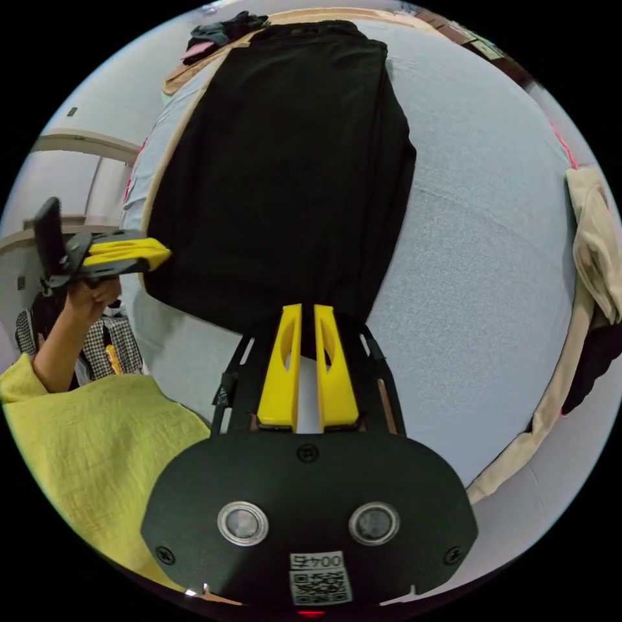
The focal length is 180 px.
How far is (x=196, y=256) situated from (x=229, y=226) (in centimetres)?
6.0

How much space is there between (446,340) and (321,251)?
174 mm

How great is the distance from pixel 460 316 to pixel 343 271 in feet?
0.48

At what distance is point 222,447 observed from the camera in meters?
0.04

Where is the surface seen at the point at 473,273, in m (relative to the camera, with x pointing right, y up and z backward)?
(0.182, 0.048, -0.152)

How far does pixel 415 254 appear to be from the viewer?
0.16 meters

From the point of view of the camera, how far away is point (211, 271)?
0.20 meters

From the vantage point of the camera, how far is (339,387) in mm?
70

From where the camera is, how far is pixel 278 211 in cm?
16.8

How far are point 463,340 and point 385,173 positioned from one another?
7.92 inches

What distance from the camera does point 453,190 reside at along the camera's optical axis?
0.13 metres

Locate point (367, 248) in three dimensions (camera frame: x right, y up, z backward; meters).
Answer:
(0.049, 0.061, -0.153)

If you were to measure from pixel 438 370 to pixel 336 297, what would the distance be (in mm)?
157

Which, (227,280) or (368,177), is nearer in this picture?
(368,177)

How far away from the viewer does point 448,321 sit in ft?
0.56

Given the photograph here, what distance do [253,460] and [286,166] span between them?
9.11 inches

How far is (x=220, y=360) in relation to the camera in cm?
23.9

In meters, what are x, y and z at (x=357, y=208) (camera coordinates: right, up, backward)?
(0.042, 0.099, -0.148)

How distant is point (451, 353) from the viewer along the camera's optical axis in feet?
0.58
